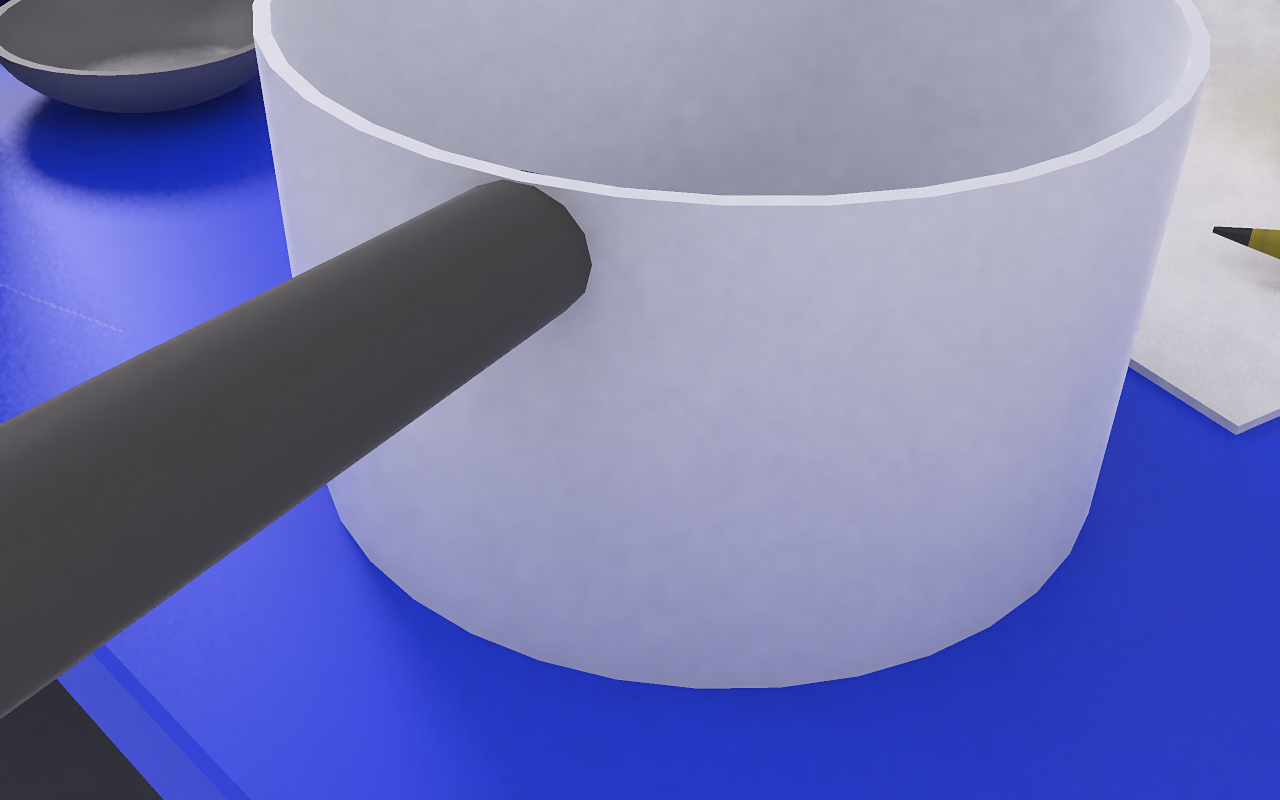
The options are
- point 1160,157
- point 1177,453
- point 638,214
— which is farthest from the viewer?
point 1177,453

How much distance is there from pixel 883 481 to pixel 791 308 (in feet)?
0.126

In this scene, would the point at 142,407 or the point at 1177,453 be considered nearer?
the point at 142,407

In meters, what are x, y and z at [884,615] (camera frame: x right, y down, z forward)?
(0.042, 0.037, 0.262)

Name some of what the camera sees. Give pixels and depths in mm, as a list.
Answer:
- pot (687, 346): 224 mm

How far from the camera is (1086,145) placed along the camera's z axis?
31.9 cm

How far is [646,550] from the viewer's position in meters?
0.248

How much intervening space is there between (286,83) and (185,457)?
0.379ft

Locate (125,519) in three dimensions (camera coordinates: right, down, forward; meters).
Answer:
(-0.045, 0.010, 0.133)

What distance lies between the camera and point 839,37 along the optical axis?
362mm

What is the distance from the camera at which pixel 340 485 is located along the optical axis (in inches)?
11.54

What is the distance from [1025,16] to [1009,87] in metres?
0.016

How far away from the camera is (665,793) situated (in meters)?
0.246

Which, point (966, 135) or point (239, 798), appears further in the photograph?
point (966, 135)

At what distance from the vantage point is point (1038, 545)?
278 mm

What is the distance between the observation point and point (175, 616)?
278 mm

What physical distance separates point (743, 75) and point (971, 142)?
0.059 meters

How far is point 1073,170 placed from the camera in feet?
0.730
